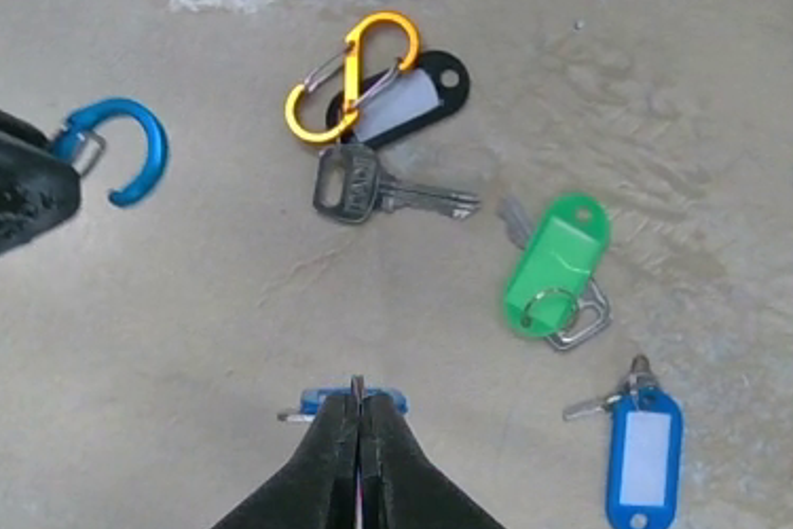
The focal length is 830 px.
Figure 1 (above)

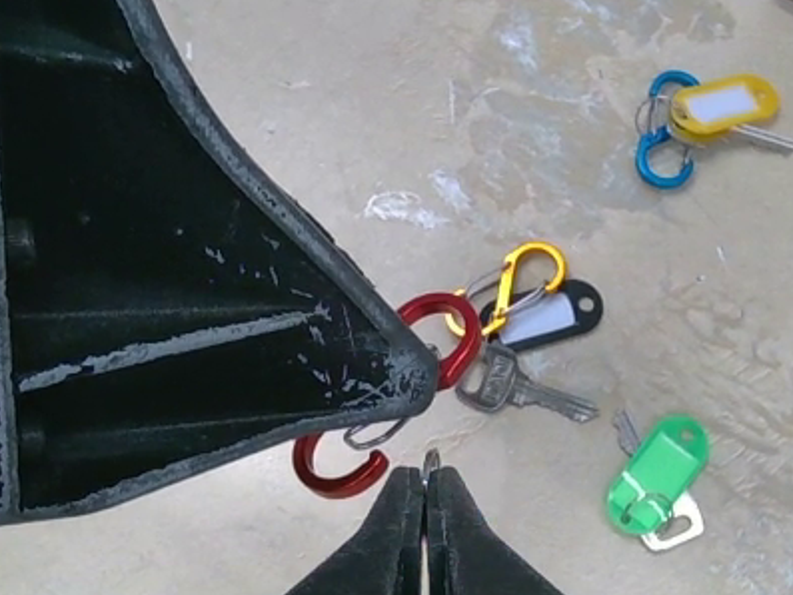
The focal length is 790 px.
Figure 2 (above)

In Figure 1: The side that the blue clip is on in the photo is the left.
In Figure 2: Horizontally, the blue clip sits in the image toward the right.
